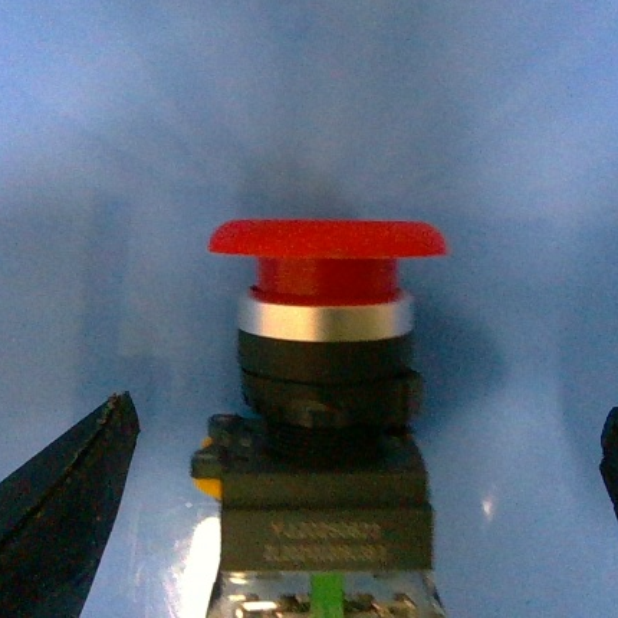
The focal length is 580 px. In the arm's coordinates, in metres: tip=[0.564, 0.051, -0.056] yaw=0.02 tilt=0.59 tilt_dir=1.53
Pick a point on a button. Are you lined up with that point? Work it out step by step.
Button: at (326, 404)
Where the gripper would land: (357, 402)
Offset right in the picture: about -0.006 m
Offset up in the picture: about 0.001 m
Picture right, in the arm's axes = (cos(yaw), sin(yaw)) = (cos(0.02), sin(0.02)) = (1.000, 0.020)
Picture up, in the arm's axes = (-sin(yaw), cos(yaw)) = (-0.020, 1.000)
Move = offset right * picture right + offset up * picture up = -0.006 * (1.000, 0.020) + 0.001 * (-0.020, 1.000) = (-0.006, 0.001) m
Goal = tip + move = (0.564, 0.051) + (-0.006, 0.001) = (0.558, 0.052) m
Distance to move = sqrt((-0.006)^2 + 0.001^2) = 0.006 m
Lined up (within 0.02 m)? 0.006 < 0.02, so yes
